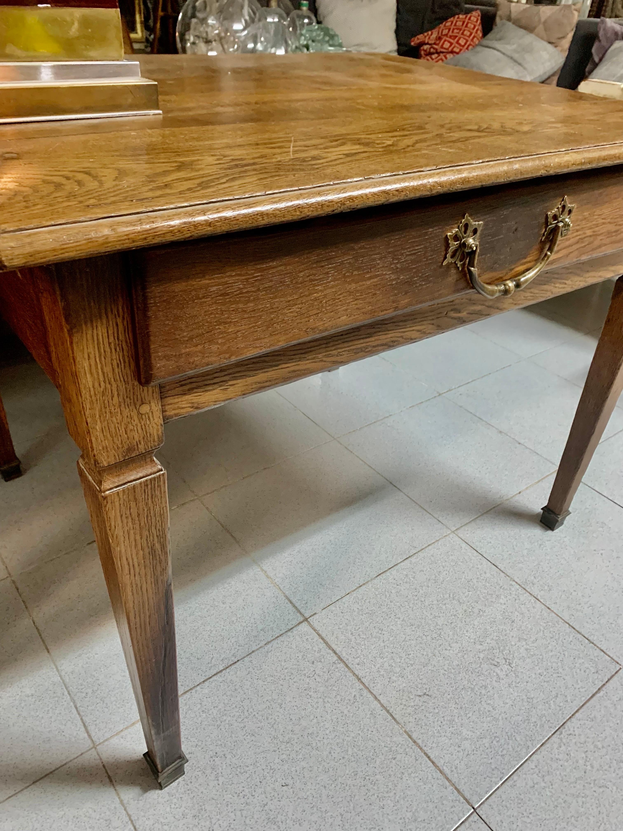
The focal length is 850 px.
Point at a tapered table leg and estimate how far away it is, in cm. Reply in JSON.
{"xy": [122, 480], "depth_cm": 107.3}
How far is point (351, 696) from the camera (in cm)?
151.1
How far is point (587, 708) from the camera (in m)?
1.521
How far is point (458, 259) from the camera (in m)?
1.179
